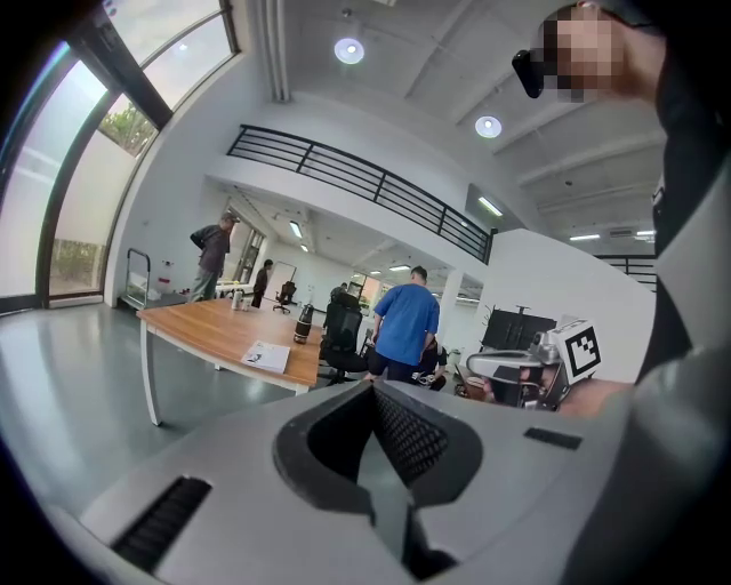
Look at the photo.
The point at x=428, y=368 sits 2184 millimeters from the camera.
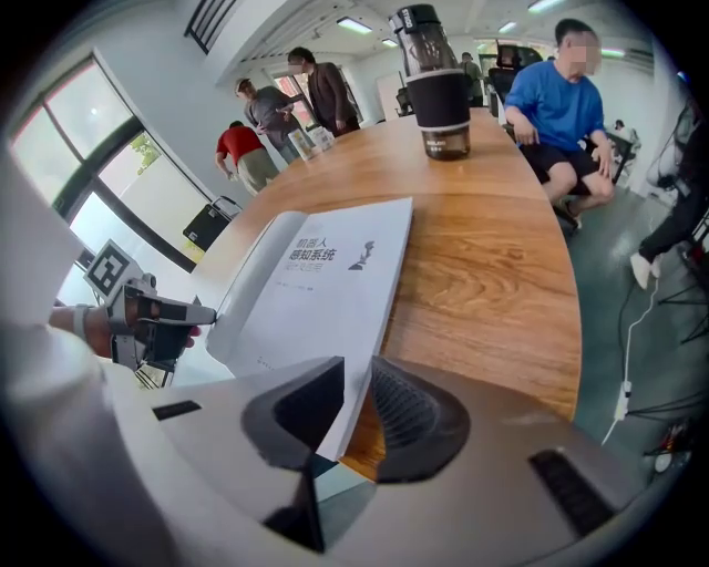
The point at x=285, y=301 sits 185 millimeters from the camera.
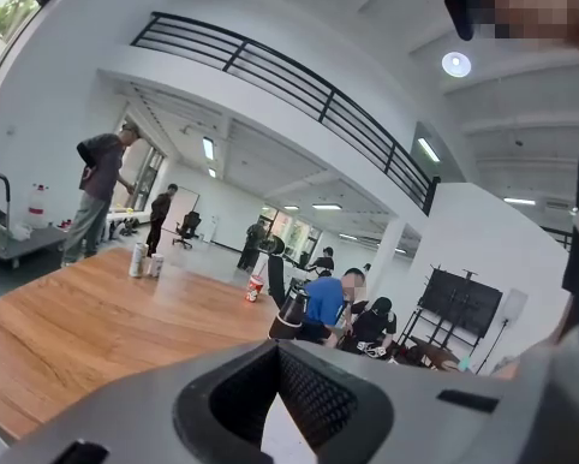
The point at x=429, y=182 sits 3609 millimeters from the camera.
